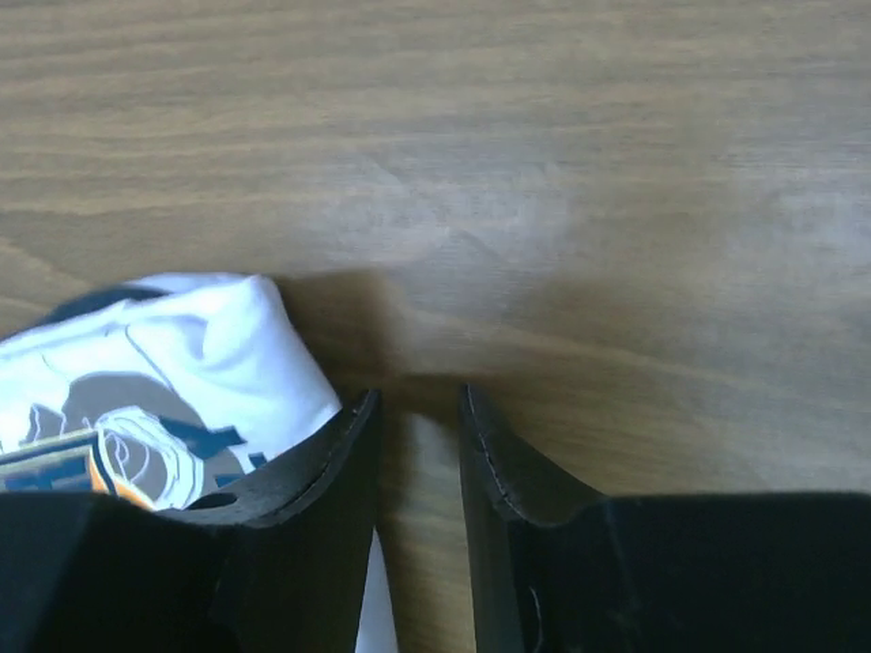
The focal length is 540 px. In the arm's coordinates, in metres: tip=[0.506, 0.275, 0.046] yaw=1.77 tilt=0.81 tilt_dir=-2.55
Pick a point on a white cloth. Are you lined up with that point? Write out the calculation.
White cloth: pixel (150, 402)
Where the gripper would land if it went straight down: (427, 394)
Offset right in the picture: about -0.077 m
Offset up in the picture: about -0.002 m
Picture right, in the arm's axes = (cos(yaw), sin(yaw)) = (cos(1.77), sin(1.77)) = (-0.198, 0.980)
Picture up, in the arm's axes = (-sin(yaw), cos(yaw)) = (-0.980, -0.198)
Move = offset right * picture right + offset up * picture up = -0.077 * (-0.198, 0.980) + (-0.002) * (-0.980, -0.198) = (0.017, -0.075) m
New position = tip + move = (0.506, 0.275) + (0.017, -0.075) = (0.523, 0.200) m
Distance to move = sqrt(0.017^2 + (-0.075)^2) = 0.077 m
Lined up (within 0.02 m)? 0.077 >= 0.02, so no
